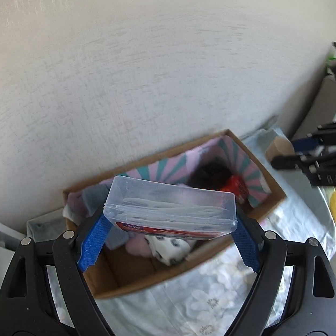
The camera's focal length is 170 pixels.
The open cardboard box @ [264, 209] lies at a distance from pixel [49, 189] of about 13.9 inches.
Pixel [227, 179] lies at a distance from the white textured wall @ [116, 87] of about 9.6 inches.
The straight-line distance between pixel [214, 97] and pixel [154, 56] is 4.8 inches.
